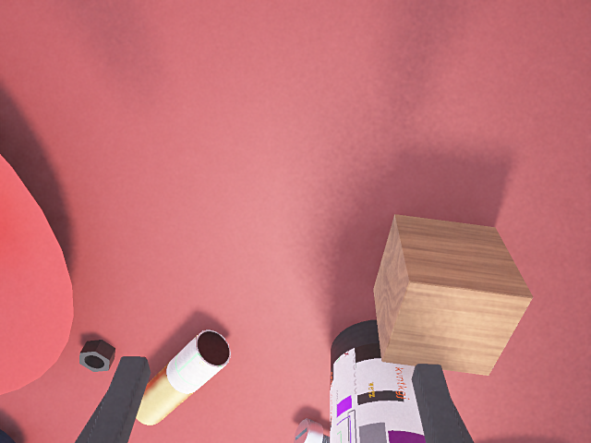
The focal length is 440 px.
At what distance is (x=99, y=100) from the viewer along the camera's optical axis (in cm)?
16.7

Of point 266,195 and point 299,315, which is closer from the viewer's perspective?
point 266,195

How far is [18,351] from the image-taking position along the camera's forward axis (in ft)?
0.749

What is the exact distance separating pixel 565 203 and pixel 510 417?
0.480ft

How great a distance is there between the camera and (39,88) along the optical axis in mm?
166

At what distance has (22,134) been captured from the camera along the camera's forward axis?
177mm

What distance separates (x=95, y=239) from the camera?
0.204 metres

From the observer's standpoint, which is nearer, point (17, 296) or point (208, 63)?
point (208, 63)

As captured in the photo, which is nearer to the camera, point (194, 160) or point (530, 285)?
point (194, 160)

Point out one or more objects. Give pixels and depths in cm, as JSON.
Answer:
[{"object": "nut", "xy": [99, 351], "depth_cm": 23.8}, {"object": "cube", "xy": [447, 295], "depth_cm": 15.3}, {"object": "battery", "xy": [184, 376], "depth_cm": 22.4}]

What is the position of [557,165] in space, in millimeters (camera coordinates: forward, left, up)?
(169, -100, 21)

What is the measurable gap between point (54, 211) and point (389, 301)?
5.90 inches

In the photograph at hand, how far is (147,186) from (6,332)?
0.119m

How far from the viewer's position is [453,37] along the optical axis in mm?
146

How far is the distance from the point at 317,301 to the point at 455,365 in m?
0.070

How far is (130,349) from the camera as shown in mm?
246

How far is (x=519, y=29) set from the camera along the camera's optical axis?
0.144 m

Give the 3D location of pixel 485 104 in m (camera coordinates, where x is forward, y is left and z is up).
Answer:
(0.158, -0.068, 0.042)
